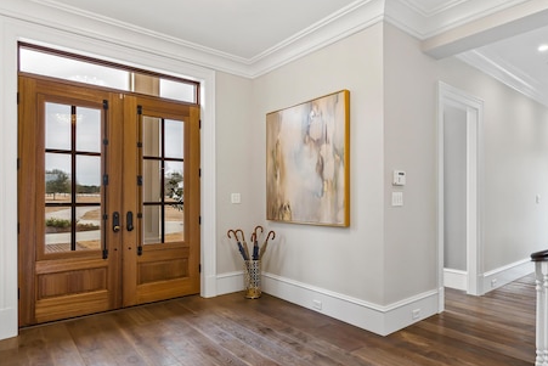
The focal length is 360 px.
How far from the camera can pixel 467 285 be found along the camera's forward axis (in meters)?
4.24

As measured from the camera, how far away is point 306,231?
391 cm

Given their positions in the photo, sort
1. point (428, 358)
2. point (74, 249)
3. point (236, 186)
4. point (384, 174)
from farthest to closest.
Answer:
point (236, 186)
point (74, 249)
point (384, 174)
point (428, 358)

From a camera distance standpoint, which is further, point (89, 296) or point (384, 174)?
point (89, 296)

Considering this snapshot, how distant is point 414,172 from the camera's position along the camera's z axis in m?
3.38

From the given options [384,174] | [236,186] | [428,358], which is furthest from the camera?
[236,186]

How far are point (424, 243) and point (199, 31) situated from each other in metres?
3.21

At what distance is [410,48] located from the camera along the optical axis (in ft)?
11.0

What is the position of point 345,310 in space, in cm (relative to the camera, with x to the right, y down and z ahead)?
(71, 125, 338)

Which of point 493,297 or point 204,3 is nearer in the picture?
point 204,3

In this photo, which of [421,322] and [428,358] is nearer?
[428,358]

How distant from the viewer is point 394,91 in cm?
319

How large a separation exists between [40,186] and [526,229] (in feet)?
20.5

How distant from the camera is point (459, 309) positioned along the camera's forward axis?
3.64 m

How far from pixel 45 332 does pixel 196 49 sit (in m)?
3.24

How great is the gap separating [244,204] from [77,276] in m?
1.97

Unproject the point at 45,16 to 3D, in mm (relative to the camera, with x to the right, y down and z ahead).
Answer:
(-2032, -1492, 3515)

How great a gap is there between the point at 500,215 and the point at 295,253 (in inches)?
112

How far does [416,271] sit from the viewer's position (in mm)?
3350

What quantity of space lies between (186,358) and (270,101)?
9.82 feet

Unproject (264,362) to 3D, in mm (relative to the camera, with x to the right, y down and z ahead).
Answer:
(-62, 1333, 2594)

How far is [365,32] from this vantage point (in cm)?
326

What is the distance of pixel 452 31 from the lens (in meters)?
3.21
